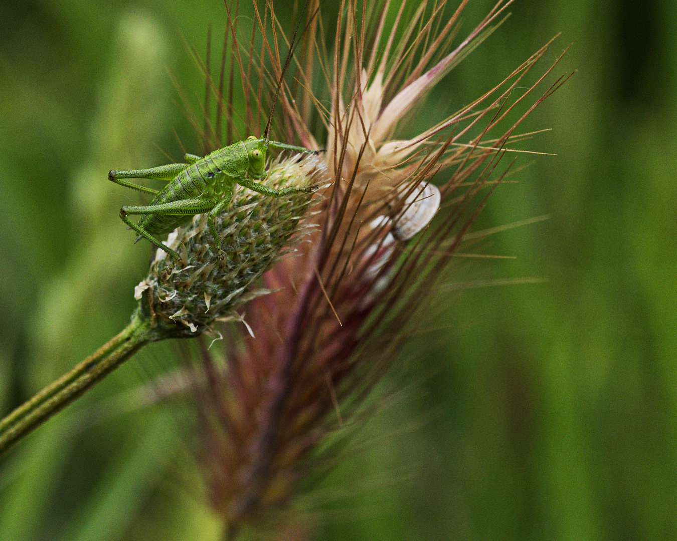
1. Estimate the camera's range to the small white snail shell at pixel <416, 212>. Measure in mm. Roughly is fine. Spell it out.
ninety millimetres
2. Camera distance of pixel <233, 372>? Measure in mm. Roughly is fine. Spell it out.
one hundred thirteen millimetres
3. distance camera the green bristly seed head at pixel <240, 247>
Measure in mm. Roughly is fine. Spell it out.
seventy-eight millimetres
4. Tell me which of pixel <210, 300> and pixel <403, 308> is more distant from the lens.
pixel <403, 308>
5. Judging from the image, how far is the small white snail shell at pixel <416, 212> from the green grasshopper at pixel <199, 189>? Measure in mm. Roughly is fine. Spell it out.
twenty-five millimetres
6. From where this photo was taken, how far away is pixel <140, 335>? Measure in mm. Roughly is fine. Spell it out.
seventy-six millimetres
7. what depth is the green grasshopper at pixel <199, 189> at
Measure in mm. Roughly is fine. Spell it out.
eighty-five millimetres
